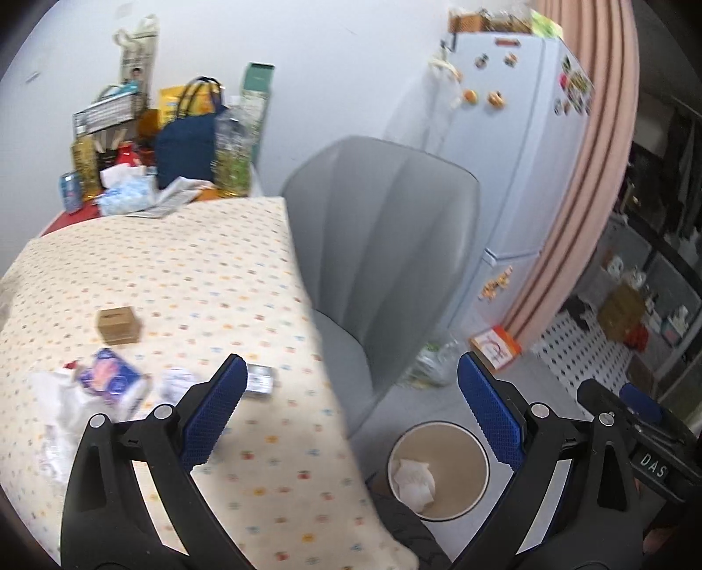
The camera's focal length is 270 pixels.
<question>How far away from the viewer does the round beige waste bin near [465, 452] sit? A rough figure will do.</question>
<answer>51 centimetres</answer>
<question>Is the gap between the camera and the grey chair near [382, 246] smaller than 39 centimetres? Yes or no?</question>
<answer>no</answer>
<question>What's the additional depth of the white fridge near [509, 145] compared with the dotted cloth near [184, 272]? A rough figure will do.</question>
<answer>38 centimetres</answer>
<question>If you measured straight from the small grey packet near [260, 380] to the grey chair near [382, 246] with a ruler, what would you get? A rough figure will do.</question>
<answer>44 centimetres</answer>
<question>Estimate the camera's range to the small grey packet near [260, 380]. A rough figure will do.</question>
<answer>19 centimetres</answer>
